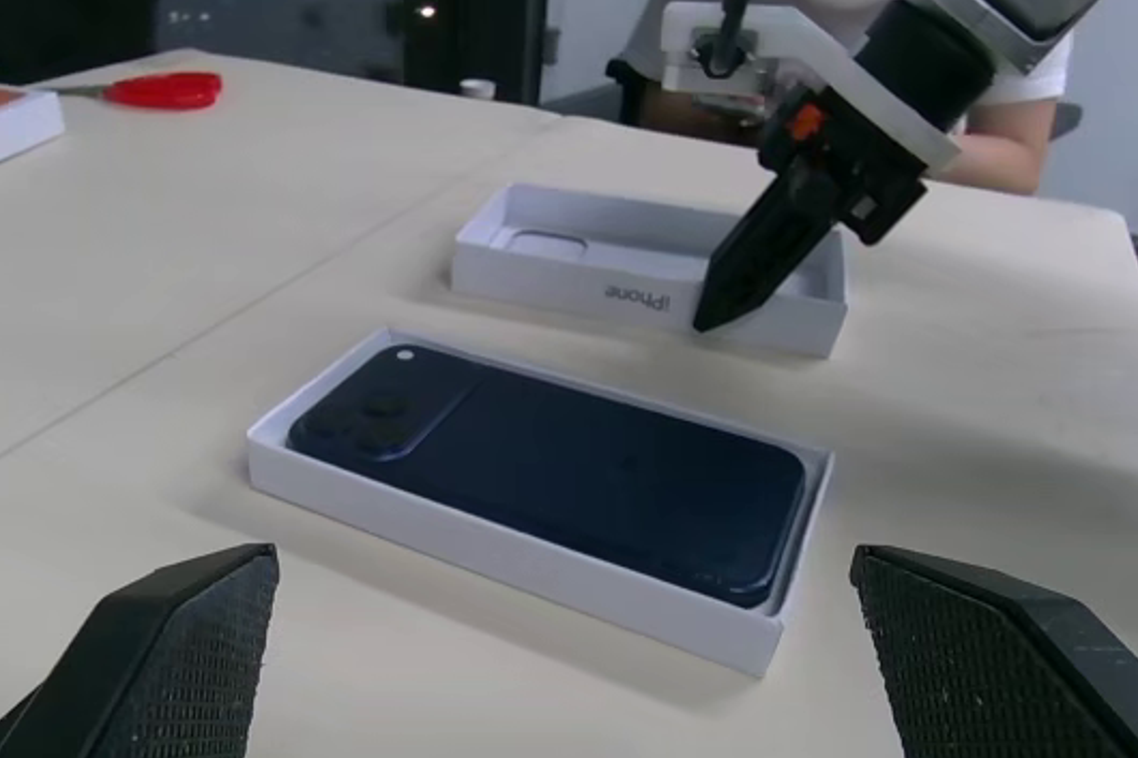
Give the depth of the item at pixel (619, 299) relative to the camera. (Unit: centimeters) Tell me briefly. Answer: It's about 39.0 centimeters away.
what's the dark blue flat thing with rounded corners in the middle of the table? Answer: a smartphone
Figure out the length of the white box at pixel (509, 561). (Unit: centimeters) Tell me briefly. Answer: 17.4 centimeters, roughly.
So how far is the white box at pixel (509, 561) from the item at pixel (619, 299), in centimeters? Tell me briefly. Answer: Just about 18.9 centimeters.
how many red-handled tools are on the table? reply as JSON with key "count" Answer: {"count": 1}
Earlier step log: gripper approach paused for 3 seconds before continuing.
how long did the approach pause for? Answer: 3 seconds
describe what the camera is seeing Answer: A dark blue phone sits in an open white box on a pale table, with an empty white box behind it, a robot gripper reaching in from the upper right, and a person in the background.
